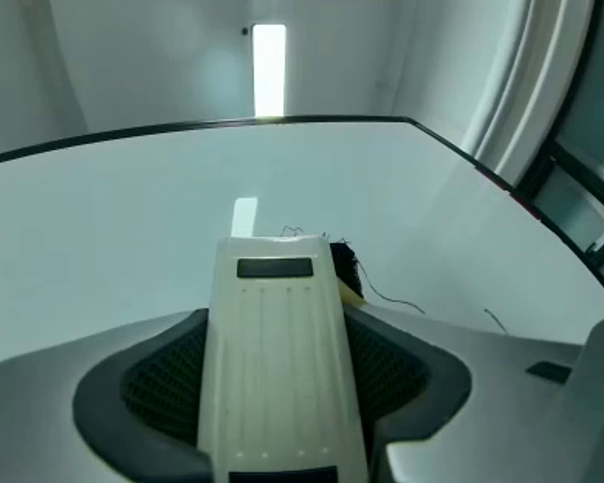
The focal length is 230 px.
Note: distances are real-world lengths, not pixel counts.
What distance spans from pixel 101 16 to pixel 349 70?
176.1 cm

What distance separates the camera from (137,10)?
77.0 cm

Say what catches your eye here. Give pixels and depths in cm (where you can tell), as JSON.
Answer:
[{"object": "cream-backed eraser", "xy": [279, 387], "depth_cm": 7.7}, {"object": "board", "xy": [37, 257]}]

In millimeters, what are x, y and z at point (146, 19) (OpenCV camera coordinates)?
(-928, -1344, 836)

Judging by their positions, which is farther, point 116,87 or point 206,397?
point 116,87

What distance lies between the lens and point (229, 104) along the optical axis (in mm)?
1452

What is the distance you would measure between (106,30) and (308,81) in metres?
1.43

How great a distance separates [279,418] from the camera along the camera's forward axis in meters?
0.07

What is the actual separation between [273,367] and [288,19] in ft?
5.68

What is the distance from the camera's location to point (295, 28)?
112.2 cm

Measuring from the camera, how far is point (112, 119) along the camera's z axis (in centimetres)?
117.3

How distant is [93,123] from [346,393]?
2004 mm

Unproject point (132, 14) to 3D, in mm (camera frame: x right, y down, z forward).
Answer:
(-1007, -1361, 778)

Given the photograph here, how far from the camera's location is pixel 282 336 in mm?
89

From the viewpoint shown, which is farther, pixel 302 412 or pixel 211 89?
pixel 211 89

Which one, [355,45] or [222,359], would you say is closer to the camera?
[222,359]

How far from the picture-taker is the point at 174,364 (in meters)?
0.07

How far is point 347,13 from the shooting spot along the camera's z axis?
1124 millimetres
